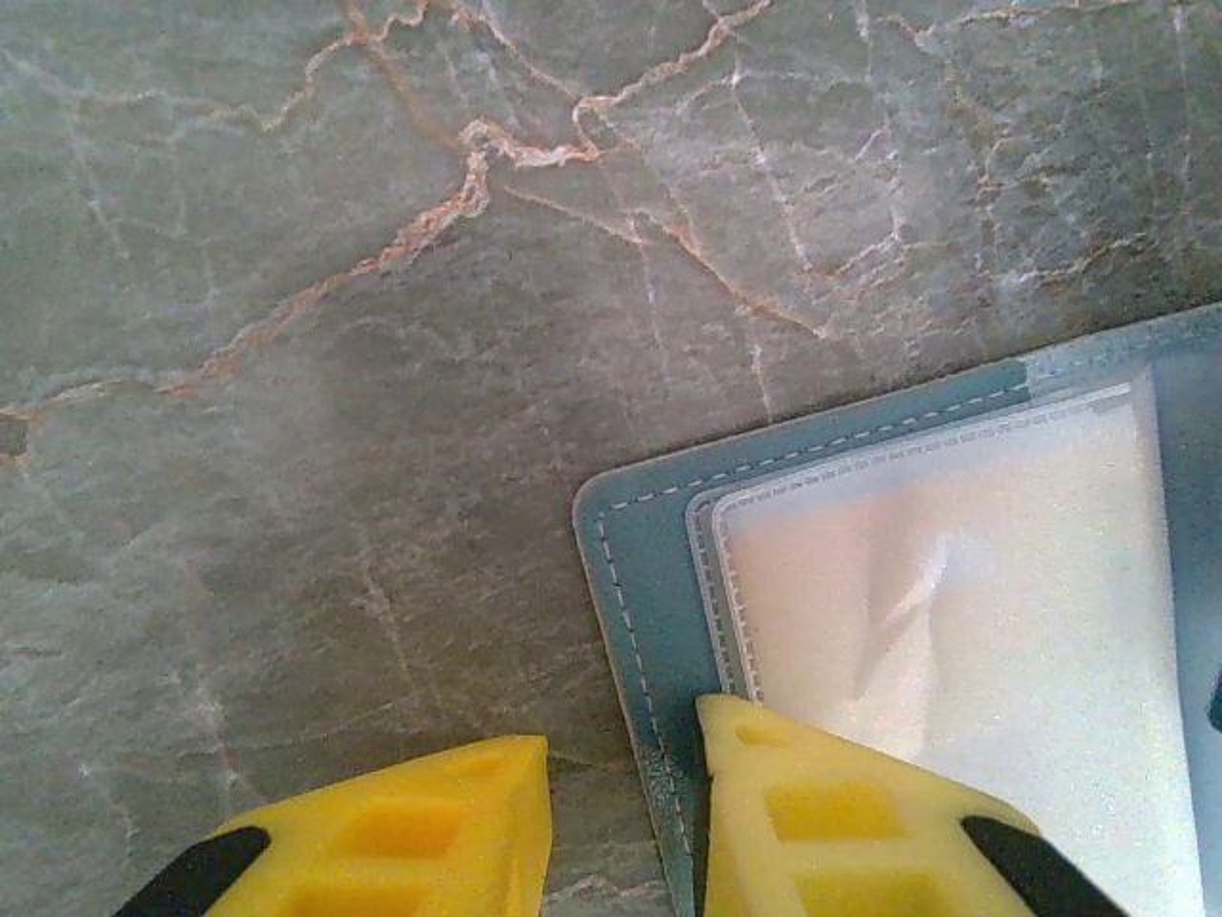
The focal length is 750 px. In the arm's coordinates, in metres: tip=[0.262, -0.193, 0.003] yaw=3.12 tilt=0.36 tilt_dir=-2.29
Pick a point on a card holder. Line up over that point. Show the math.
Card holder: pixel (646, 516)
Going straight down, the gripper lands at: (609, 734)
Offset right in the image ≈ 0.004 m
Offset up in the image ≈ 0.028 m
Image right, in the arm's axes = (cos(yaw), sin(yaw)) = (cos(3.12), sin(3.12)) = (-1.000, 0.022)
Image up, in the arm's axes = (-sin(yaw), cos(yaw)) = (-0.022, -1.000)
Move = offset right × image right + offset up × image up = 0.004 × (-1.000, 0.022) + 0.028 × (-0.022, -1.000) = (-0.005, -0.028) m
Goal = tip + move = (0.262, -0.193) + (-0.005, -0.028) = (0.257, -0.221) m
Distance to move = √((-0.005)² + (-0.028)²) = 0.028 m
Already lined up (within 0.02 m)? 0.028 ≥ 0.02, so no
